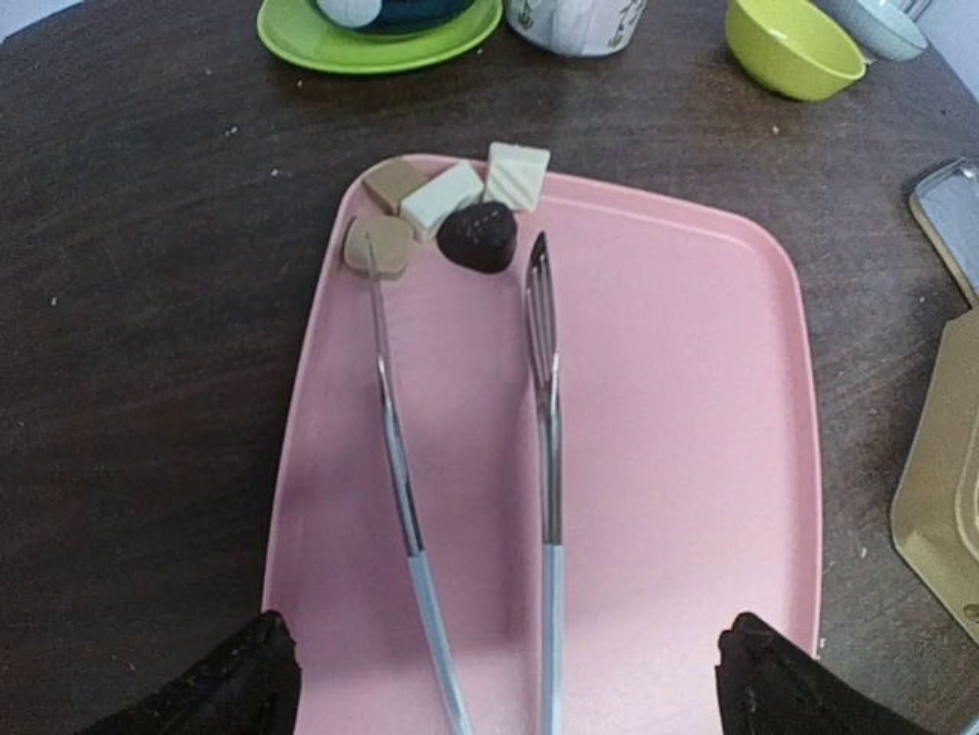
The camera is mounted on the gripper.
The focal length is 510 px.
To close up the space between the gripper and the pink tray at [695, 527], which way should the gripper move sideways?
A. right
B. left
Answer: A
From the camera's view, does the gripper sit left or right of the green bowl at [793, 57]?
A. right
B. left
Answer: B
Image-space vertical direction needed to move the green bowl at [793, 57] onto the pink tray at [695, 527]: up or down?
A. down
B. up
Answer: A
Would the fingertips stop short of being level with the green bowl at [793, 57] if the gripper moved 520 mm the way it points?
A. Yes
B. No
Answer: B
